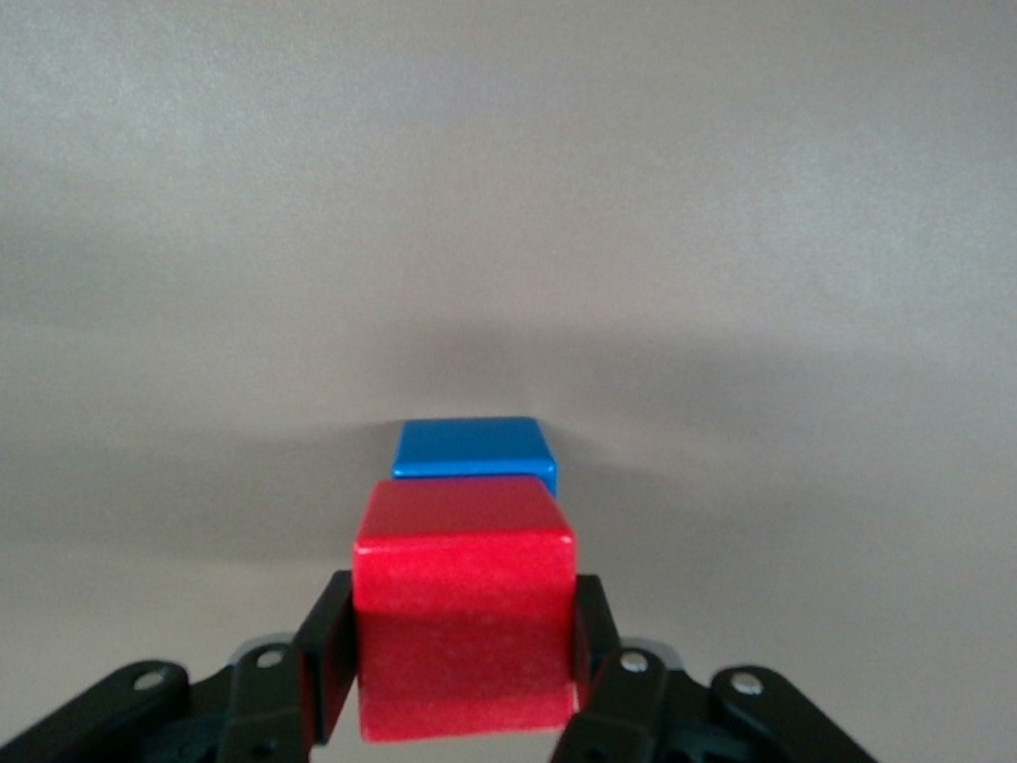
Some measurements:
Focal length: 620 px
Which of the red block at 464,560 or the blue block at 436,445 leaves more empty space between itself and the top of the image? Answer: the red block
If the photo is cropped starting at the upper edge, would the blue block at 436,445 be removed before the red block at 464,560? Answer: yes
